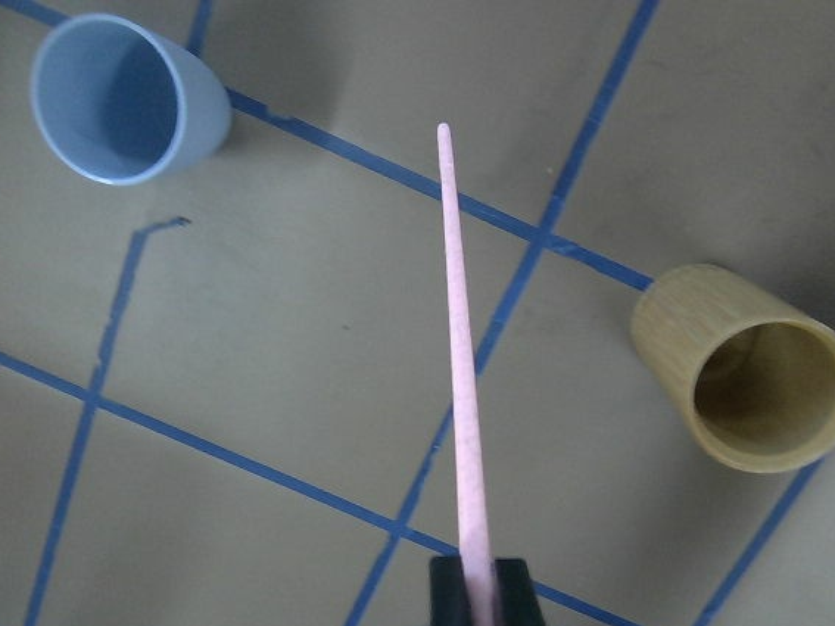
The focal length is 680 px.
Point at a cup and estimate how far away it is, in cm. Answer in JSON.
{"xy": [131, 109], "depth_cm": 42.0}
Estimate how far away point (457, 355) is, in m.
0.212
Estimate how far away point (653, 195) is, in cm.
42.4
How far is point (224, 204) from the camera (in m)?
0.445
